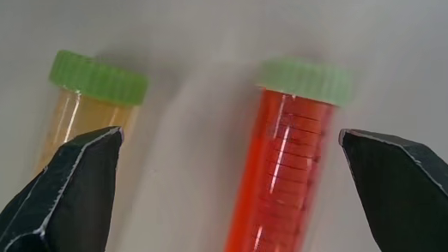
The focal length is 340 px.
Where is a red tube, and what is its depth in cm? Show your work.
Position in the image: (279, 177)
Endpoints: (242, 179), (312, 193)
Size in pixels = sqrt((312 - 242)**2 + (193 - 179)**2) = 71 px
Actual size ~ 2.8 cm
Distance from the camera = focal length * actual size / size in pixels = 340 * 2.8 / 71 = 13.4 cm
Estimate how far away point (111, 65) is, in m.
0.144
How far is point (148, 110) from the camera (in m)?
0.145
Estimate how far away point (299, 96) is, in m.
0.125
